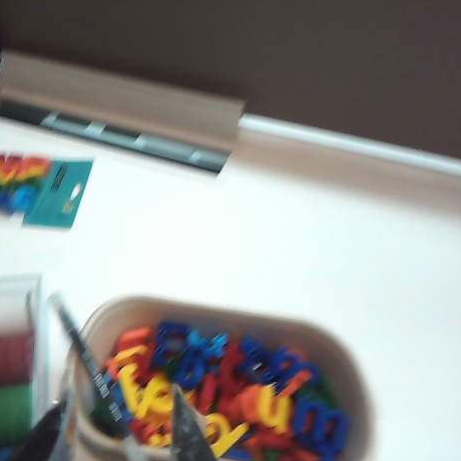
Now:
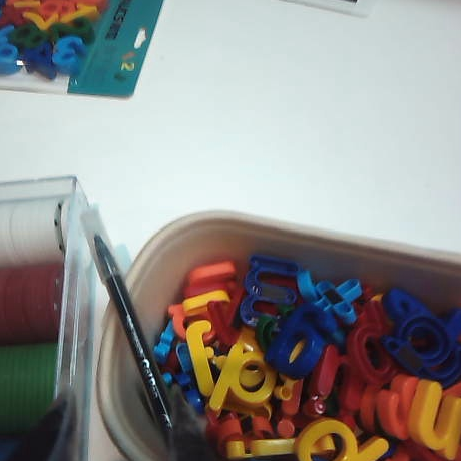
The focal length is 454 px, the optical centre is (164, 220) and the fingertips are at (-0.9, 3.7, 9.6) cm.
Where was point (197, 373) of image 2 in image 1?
[126, 400]
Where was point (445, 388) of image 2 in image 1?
[277, 393]
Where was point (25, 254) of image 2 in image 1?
[3, 327]
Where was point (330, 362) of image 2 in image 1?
[210, 382]
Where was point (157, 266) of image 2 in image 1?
[99, 330]
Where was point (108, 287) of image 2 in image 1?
[71, 337]
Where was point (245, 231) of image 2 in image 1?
[155, 307]
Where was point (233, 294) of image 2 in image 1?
[148, 347]
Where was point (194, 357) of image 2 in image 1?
[124, 390]
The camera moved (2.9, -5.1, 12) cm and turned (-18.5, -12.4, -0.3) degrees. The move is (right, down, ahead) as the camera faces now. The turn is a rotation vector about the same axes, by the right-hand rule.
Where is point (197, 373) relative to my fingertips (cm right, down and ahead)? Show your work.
In image 1: (126, 400)
Lens distortion: small
With the camera's turn undone = (126, 400) rotated by (18.5, 12.4, 0.3) degrees = (224, 245)
Shift in y = 245 - 373 = -128 px
Pixels from centre = 245 - 220 = 25 px
Depth = (focal length * move down - pixels from centre * move ahead) / shift = (454 * (-5.1) - 25 * 12) / (-128) = (-2315.4 - 300) / (-128) = -2615.4 / (-128) = 20.4 cm
Right of the camera = (x - centre x) * depth / focal length = (197 - 164) * 20.4 / 454 = 1.5 cm
Down from the camera = (y - centre y) * depth / focal length = (373 - 220) * 20.4 / 454 = 6.9 cm
Offset = (right, down, depth) - fingertips = (1.5, 6.9, 20.4) - (-0.9, 3.7, 9.6) = (2.4, 3.2, 10.8) cm
Between the fingers? no
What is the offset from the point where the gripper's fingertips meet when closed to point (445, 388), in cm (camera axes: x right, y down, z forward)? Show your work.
In image 1: (277, 393)
Lens distortion: small
With the camera's turn undone = (277, 393) rotated by (18.5, 12.4, 0.3) degrees = (377, 246)
Shift in y = 246 - 388 = -142 px
Pixels from centre = 246 - 220 = 26 px
Depth = (focal length * move down - pixels from centre * move ahead) / shift = (454 * (-5.1) - 26 * 12) / (-142) = (-2315.4 - 312) / (-142) = -2627.4 / (-142) = 18.5 cm
Right of the camera = (x - centre x) * depth / focal length = (445 - 164) * 18.5 / 454 = 11.5 cm
Down from the camera = (y - centre y) * depth / focal length = (388 - 220) * 18.5 / 454 = 6.8 cm
Offset = (right, down, depth) - fingertips = (11.5, 6.8, 18.5) - (-0.9, 3.7, 9.6) = (12.4, 3.1, 8.9) cm
Between the fingers? no
